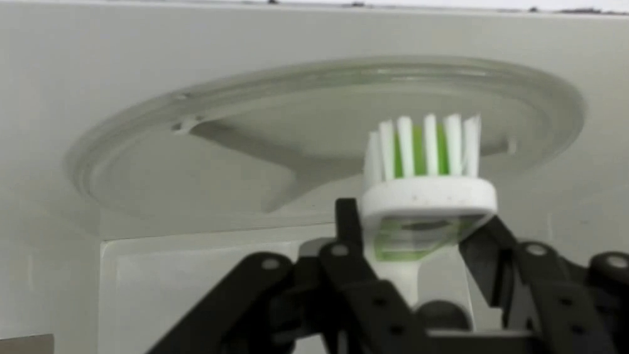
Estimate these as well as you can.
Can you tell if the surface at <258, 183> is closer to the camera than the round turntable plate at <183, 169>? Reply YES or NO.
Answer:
NO
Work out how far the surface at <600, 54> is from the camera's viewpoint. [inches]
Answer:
6.4
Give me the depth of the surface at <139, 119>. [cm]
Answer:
17.1
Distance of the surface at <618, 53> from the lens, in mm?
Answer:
162
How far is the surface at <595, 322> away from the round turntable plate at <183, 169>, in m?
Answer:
0.194
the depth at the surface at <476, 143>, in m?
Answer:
0.144
